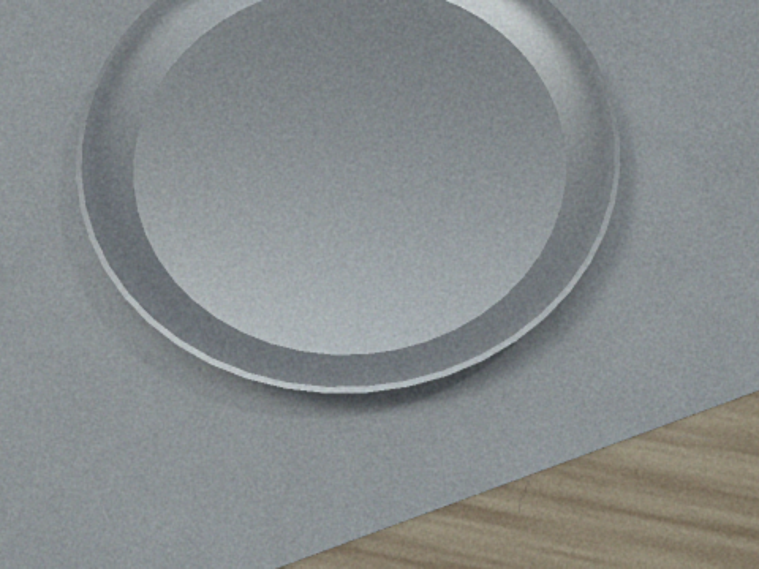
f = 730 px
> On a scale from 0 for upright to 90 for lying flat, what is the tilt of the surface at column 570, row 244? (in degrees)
56°
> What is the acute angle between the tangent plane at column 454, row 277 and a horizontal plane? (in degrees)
0°
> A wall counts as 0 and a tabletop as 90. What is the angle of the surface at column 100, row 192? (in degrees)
48°
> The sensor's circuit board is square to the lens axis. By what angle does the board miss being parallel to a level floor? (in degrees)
22°
